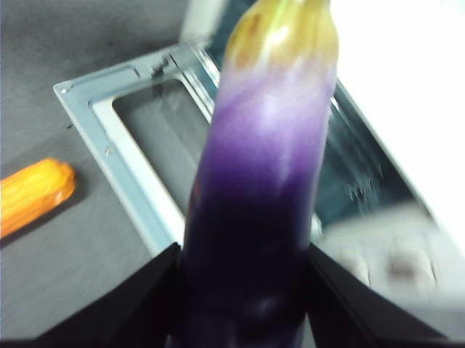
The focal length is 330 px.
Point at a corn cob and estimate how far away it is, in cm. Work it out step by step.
Position in the image: (33, 191)
Endpoints: (17, 171), (43, 215)
Apparent span = √((43 - 17)² + (215 - 171)²) = 51 px
Real span ≈ 4.6 cm
Depth = focal length × real span / apparent span = 330 × 4.6 / 51 = 29.8 cm
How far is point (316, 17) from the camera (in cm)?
8.8
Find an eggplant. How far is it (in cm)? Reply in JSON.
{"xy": [265, 182], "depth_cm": 8.3}
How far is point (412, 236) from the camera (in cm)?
26.8
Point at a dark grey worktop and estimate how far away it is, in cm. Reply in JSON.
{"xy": [73, 283], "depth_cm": 31.8}
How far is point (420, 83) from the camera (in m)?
0.260
